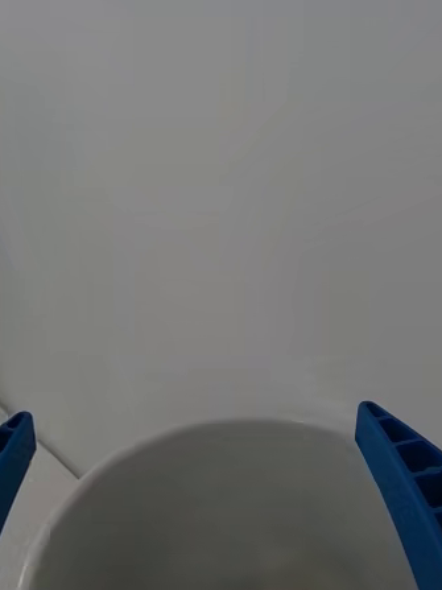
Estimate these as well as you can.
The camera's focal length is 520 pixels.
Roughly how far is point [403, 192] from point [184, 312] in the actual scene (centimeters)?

~18.1cm

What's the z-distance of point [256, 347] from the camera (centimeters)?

~32.5cm

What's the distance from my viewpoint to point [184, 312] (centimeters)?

~37.0cm

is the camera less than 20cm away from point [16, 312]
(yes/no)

no

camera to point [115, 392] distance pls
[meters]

~0.472m

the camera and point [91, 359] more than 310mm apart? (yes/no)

yes

